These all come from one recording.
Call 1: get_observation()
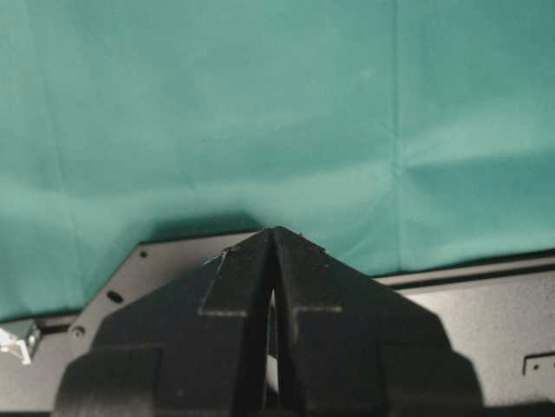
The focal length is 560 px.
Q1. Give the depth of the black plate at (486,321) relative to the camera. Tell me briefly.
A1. Depth: 48.1 cm.

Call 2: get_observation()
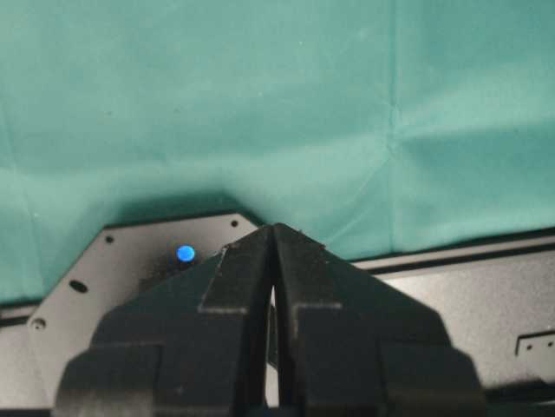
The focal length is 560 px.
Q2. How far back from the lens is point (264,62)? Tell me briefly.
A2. It's roughly 33.6 cm from the lens.

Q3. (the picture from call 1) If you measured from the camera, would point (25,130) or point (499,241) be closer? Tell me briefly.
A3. Point (25,130) is nearer the lens.

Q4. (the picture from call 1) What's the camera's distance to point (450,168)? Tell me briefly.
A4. Somewhere near 42.3 cm.

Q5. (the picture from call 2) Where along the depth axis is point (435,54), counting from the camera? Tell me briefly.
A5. Around 35.6 cm.

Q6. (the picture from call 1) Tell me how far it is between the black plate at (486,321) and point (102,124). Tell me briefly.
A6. Just about 34.8 cm.

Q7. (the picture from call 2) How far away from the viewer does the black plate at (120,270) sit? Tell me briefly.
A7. 35.5 cm, roughly.

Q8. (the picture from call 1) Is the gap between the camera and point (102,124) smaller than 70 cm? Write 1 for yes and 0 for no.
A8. 1

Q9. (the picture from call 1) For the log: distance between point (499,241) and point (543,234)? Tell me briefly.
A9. Approximately 3.7 cm.

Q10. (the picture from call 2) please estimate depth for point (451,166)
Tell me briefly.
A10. Roughly 39.5 cm.

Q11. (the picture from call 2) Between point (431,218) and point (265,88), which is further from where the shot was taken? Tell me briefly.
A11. That's point (431,218).

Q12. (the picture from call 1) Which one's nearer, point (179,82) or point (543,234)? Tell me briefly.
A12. Point (179,82) sits closer.

